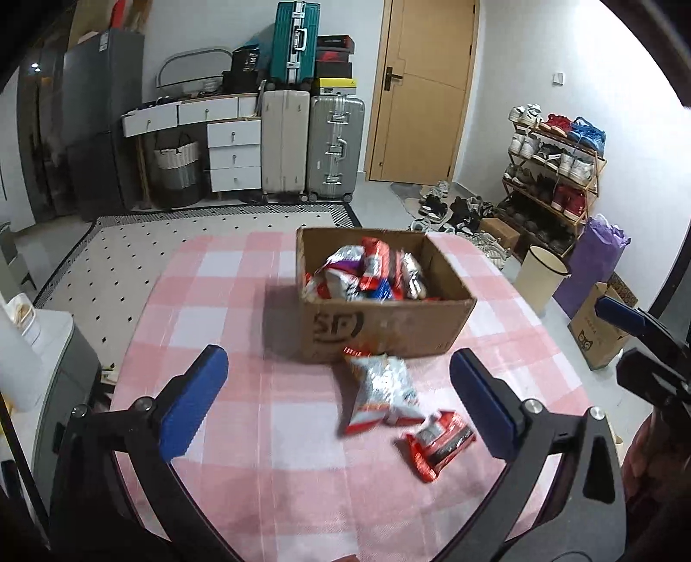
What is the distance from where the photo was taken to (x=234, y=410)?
269 mm

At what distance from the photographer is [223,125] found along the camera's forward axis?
1482 mm

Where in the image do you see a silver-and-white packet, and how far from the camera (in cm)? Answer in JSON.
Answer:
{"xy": [382, 391], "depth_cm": 26.6}

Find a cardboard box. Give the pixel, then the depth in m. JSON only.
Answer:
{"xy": [391, 328], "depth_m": 0.306}

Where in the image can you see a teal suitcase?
[296, 43]

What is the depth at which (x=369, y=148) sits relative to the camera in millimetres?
2308

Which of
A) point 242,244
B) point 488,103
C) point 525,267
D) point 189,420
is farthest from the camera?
point 488,103

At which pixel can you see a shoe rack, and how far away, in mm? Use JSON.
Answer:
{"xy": [557, 172], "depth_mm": 1163}

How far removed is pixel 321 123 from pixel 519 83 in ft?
5.97

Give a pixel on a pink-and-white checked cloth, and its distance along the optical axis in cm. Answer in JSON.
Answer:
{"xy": [225, 311], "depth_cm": 39.0}

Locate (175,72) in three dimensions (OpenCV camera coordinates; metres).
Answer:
(-1.295, -1.598, 1.371)

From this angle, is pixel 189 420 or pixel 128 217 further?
pixel 128 217

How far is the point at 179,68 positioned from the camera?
136.2cm

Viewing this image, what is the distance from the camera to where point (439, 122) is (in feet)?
7.37

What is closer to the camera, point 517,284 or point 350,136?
point 517,284

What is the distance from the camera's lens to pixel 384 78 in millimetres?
1904

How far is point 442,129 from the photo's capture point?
2292 mm

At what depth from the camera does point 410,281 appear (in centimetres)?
36.9

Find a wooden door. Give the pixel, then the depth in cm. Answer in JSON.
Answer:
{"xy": [426, 87], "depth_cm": 199.7}

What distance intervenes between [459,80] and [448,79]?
14.7 cm

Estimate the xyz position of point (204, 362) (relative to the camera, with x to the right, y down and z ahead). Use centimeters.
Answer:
(-5.4, 3.5, 9.4)

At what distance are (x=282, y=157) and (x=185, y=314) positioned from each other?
64.13 inches

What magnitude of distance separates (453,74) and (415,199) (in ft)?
4.66
